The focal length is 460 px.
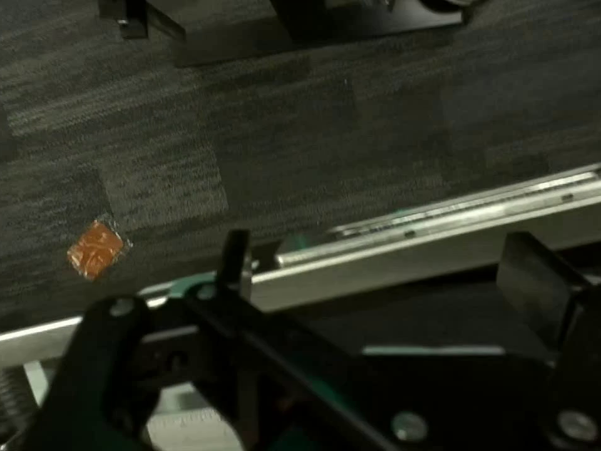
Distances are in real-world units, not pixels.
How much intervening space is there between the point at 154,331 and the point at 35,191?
142.3 cm

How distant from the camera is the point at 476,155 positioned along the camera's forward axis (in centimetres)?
119.2

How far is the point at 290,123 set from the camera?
1.23m

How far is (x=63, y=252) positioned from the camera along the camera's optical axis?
52.81 inches

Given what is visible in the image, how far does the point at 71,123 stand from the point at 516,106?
1.19 metres

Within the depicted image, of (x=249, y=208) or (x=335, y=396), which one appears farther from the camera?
(x=249, y=208)

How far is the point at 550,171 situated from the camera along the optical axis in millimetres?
1180

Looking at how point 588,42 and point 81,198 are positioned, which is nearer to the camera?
point 588,42

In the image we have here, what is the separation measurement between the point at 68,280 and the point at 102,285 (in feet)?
0.34

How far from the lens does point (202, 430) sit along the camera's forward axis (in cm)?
28.9

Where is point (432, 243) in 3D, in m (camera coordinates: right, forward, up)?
(0.071, 0.247, -0.010)

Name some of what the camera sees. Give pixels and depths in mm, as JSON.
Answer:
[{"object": "orange wrapper", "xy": [96, 249], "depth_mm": 1330}]

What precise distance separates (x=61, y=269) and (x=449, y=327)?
1.35 meters

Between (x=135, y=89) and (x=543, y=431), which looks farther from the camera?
(x=135, y=89)

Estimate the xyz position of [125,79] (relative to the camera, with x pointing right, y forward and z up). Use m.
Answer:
(-0.475, 1.243, 0.397)

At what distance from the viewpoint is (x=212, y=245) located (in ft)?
4.26

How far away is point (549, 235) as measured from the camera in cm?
25.2

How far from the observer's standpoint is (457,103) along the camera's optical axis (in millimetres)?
1177
